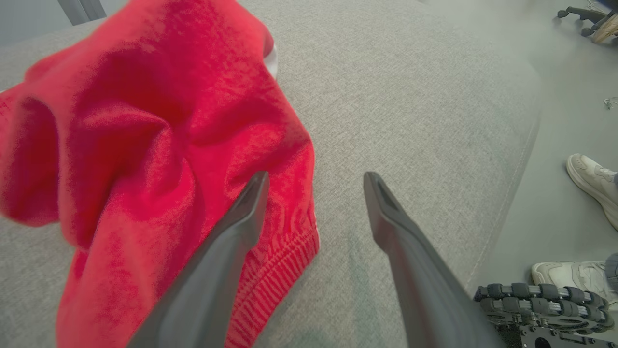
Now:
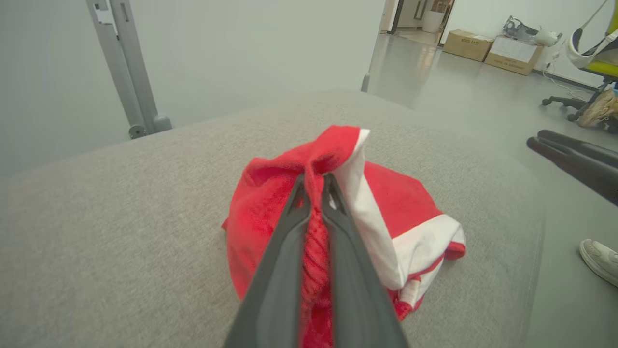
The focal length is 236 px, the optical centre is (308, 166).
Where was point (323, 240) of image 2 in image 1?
moved
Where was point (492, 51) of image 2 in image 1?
out of view
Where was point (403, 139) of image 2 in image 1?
[390, 23]
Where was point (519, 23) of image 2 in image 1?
out of view
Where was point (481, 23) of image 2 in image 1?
out of view
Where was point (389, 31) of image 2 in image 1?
out of view
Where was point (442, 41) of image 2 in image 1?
out of view
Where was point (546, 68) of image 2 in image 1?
out of view
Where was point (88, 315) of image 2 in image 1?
out of view
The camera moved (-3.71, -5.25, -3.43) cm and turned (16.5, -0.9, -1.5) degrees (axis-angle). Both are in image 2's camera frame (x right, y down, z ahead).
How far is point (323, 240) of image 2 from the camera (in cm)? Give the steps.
Match in image 1: it moved, so can't triangulate
Depth by eye ≈ 7.7 cm
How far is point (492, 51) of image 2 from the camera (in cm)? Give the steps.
Match in image 1: out of view, so can't triangulate
Depth by eye ≈ 281.7 cm
